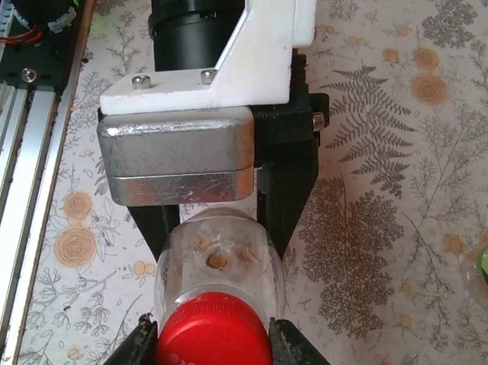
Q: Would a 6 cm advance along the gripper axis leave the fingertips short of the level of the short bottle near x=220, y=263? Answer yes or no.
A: No.
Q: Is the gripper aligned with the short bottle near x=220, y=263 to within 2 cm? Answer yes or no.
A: Yes.
